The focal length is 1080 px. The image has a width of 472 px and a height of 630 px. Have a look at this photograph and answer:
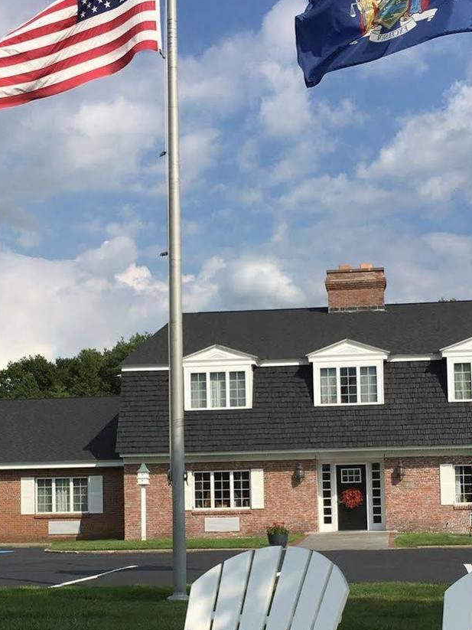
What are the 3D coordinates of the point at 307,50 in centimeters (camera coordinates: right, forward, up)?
(78, 1217, 284)

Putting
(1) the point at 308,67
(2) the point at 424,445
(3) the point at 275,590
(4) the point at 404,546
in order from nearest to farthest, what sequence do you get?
(3) the point at 275,590 → (1) the point at 308,67 → (4) the point at 404,546 → (2) the point at 424,445

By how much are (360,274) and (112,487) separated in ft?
33.6

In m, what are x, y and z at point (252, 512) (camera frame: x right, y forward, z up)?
(0.48, 30.39, -5.61)

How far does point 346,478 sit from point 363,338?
4362 millimetres

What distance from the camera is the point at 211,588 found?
13.6 ft

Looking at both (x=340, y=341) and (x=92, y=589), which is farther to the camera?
(x=340, y=341)

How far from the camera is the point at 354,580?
52.5ft

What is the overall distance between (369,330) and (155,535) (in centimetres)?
901

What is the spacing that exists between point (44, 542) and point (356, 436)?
994 centimetres

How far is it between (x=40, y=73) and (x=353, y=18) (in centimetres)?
372

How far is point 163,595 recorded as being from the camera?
1314 cm

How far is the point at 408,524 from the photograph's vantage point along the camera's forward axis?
29.8 metres

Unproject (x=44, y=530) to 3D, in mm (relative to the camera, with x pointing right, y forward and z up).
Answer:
(-5912, 32862, -6628)

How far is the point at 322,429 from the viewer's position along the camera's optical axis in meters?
30.6

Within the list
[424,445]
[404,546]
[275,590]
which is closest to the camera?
[275,590]

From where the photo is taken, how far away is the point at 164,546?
27397 millimetres

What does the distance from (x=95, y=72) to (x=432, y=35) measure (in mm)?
4023

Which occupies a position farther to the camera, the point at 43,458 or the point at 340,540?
the point at 43,458

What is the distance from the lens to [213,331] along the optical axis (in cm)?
3432

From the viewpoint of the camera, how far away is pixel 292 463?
30.6 meters

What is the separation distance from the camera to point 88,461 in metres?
32.5
